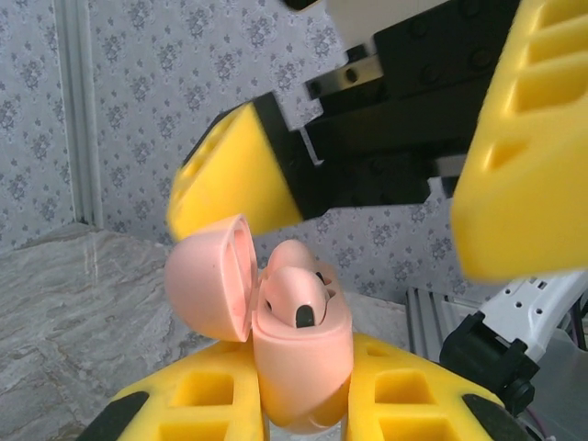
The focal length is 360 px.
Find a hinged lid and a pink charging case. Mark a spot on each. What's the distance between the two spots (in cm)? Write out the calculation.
Hinged lid: at (211, 289), depth ~ 6.5 cm
Pink charging case: at (303, 367), depth ~ 6.5 cm
Difference in the image plane ~ 2.2 cm
Depth difference = 6.5 - 6.5 = 0.0 cm
Total distance = sqrt(difference in the image plane**2 + depth difference**2) = sqrt(2.2**2 + 0.0**2) = 2.2 cm
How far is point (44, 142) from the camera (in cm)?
69.1
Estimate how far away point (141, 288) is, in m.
0.60
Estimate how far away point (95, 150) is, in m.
0.77
